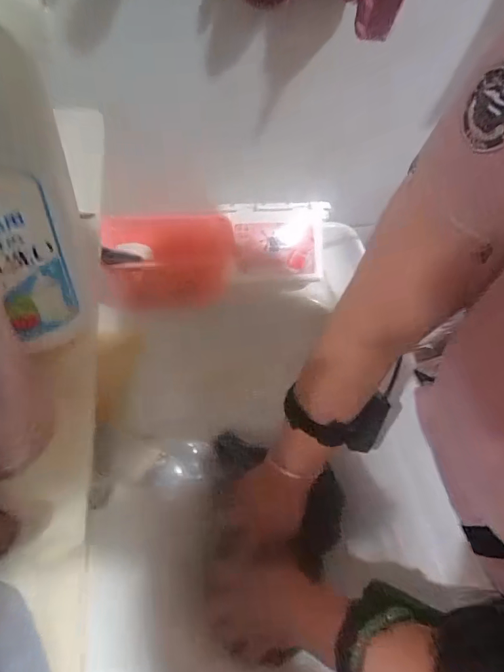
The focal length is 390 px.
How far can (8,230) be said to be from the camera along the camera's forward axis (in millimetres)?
156

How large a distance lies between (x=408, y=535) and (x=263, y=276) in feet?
1.20

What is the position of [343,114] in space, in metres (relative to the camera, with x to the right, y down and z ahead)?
(0.123, -0.312, 0.551)

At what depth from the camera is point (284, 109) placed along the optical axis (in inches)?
20.49

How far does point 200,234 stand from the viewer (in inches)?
20.81

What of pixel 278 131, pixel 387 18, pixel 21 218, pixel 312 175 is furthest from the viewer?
pixel 312 175

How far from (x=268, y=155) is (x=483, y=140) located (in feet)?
1.44

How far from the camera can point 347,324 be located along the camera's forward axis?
366 millimetres

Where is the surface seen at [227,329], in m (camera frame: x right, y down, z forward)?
(-0.042, -0.012, 0.582)

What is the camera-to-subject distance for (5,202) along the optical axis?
14.6 centimetres

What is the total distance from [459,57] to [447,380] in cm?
43.7

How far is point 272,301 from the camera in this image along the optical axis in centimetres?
59.3

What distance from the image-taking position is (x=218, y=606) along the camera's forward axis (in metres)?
0.49

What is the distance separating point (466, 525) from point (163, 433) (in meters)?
0.36

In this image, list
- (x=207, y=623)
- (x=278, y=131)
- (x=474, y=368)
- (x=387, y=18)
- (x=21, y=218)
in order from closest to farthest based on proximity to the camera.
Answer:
(x=21, y=218), (x=474, y=368), (x=387, y=18), (x=207, y=623), (x=278, y=131)

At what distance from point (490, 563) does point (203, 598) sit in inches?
12.21

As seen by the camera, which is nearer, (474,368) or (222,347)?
(474,368)

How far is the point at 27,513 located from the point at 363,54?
0.56 m

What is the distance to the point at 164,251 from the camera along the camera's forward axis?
515 mm

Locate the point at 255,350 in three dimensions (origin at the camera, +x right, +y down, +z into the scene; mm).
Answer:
(-1, 19, 610)

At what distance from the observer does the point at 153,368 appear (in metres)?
0.54

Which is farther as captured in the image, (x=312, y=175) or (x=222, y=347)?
(x=312, y=175)
